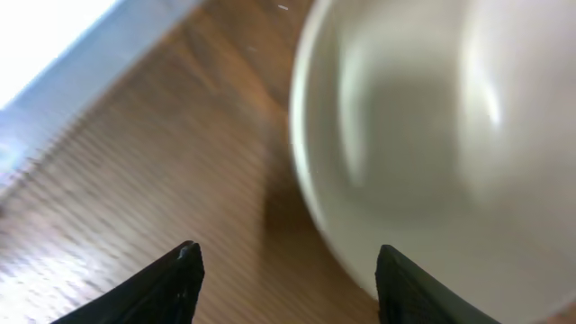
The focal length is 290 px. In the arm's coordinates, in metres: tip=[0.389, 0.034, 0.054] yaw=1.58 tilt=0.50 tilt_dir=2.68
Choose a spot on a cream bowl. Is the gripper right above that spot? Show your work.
Cream bowl: pixel (442, 135)
Going straight down, the gripper lands at: (256, 227)
Error right in the image ≈ 0.117 m
Error up in the image ≈ 0.054 m
Image right, in the arm's axes = (cos(yaw), sin(yaw)) = (cos(1.58), sin(1.58)) = (-0.009, 1.000)
Image up, in the arm's axes = (-sin(yaw), cos(yaw)) = (-1.000, -0.009)
Move = error right × image right + error up × image up = 0.117 × (-0.009, 1.000) + 0.054 × (-1.000, -0.009) = (-0.055, 0.117) m
New position = tip + move = (0.389, 0.034) + (-0.055, 0.117) = (0.334, 0.151) m
Distance to move = √((-0.055)² + 0.117²) = 0.129 m
Lined up (within 0.02 m)? 0.129 ≥ 0.02, so no
